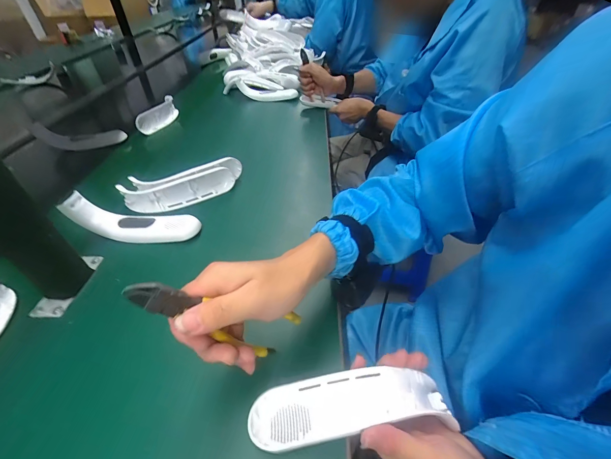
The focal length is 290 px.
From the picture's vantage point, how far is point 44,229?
33.6cm

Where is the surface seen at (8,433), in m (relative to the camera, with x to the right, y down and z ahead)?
(-0.294, 0.202, 0.286)

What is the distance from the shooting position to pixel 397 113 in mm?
793

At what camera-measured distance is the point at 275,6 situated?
149.9 cm

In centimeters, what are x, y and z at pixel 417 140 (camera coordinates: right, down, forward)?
(28.2, -22.3, 72.5)

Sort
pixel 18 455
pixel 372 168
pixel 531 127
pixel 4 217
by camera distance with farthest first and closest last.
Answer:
1. pixel 372 168
2. pixel 4 217
3. pixel 18 455
4. pixel 531 127

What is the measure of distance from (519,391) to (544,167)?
208 mm

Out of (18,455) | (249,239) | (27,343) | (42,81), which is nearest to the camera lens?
(18,455)

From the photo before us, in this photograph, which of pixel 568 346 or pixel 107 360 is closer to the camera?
pixel 568 346

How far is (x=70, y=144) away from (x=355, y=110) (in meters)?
0.763

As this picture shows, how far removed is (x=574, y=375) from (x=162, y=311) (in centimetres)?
31.5

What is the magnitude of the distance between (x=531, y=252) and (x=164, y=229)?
46.1 cm

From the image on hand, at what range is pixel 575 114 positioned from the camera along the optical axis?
187mm

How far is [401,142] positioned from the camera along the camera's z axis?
0.746 meters

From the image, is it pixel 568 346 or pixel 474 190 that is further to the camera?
pixel 474 190

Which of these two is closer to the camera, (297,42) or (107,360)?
(107,360)

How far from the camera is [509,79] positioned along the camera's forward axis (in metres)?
0.631

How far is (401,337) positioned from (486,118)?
0.388m

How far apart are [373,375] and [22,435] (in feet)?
1.154

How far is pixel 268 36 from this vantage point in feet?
3.786

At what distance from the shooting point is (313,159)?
1.058 m

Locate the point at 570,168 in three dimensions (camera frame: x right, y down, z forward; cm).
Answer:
(18.1, -4.2, 19.7)

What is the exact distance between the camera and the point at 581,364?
215mm
